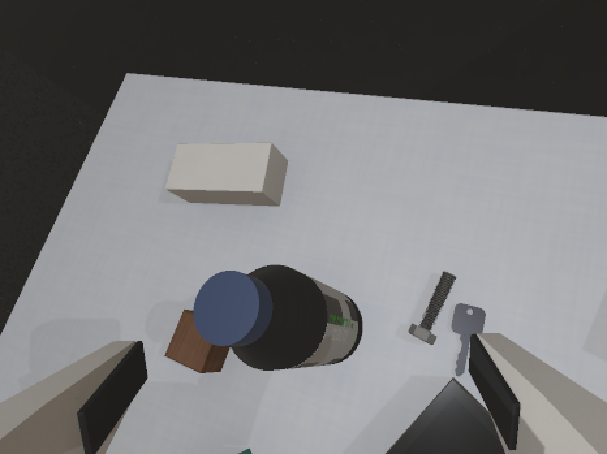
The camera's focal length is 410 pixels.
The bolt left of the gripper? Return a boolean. false
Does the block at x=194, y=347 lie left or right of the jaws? left
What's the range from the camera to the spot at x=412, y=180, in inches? 12.3 inches
